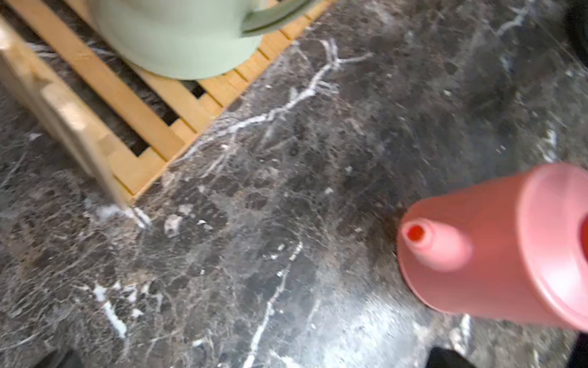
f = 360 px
From the camera, how far is the spot at x=54, y=1 (cm)? Round it. Answer in a sentence.

The spot at x=54, y=1 sits about 26 cm away.

From the camera, how far is the spot at x=343, y=40 (cm)? Round it. Answer in a sentence.

The spot at x=343, y=40 sits about 37 cm away.

From the camera, how far is the spot at x=161, y=286 (cm)? Round it. Answer in a sentence.

The spot at x=161, y=286 sits about 26 cm away.

From the camera, how far is the spot at x=480, y=51 (cm)? Round it. Answer in a sentence.

The spot at x=480, y=51 sits about 43 cm away.

From the camera, how far is the spot at x=489, y=73 (cm)? Round it. Answer in a sentence.

The spot at x=489, y=73 sits about 42 cm away.

